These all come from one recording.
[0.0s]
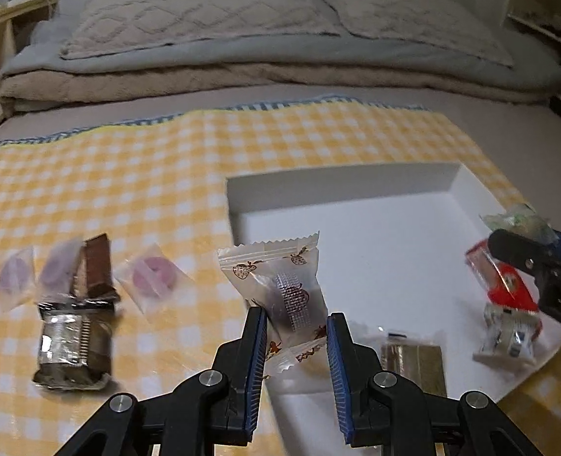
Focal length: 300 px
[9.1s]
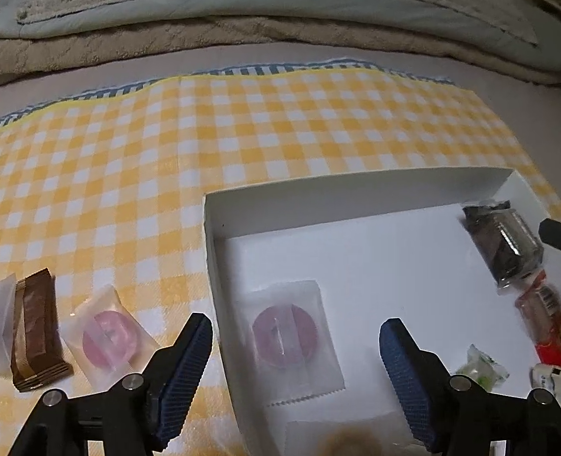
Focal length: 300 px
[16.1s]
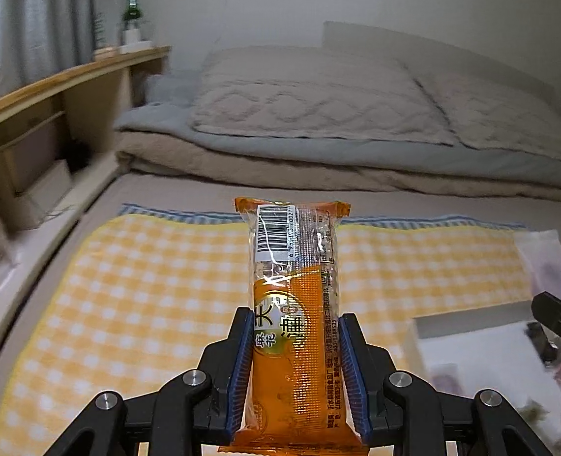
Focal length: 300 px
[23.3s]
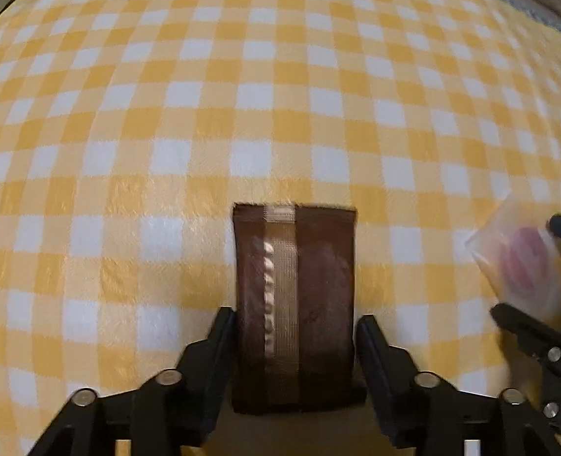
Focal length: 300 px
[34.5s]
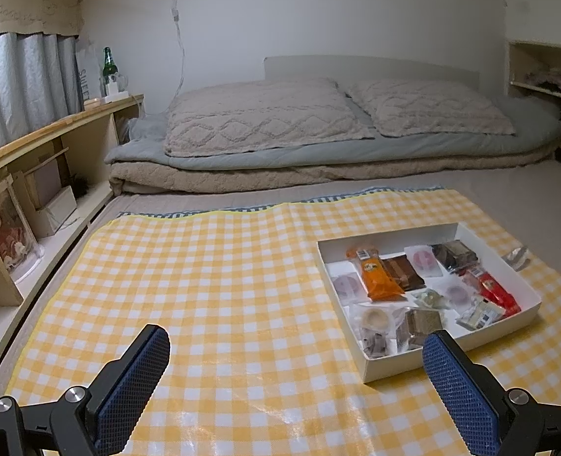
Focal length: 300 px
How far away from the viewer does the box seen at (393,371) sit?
33.6 cm
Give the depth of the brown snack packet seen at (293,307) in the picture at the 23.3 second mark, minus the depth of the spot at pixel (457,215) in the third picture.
-47.3 cm
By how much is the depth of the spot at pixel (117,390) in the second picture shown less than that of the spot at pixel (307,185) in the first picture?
26.5 cm
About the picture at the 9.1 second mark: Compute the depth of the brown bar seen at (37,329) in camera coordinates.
15.5 cm
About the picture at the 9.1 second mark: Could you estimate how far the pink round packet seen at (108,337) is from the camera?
16.5 cm
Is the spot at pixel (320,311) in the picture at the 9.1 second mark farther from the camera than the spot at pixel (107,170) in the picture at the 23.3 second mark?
yes
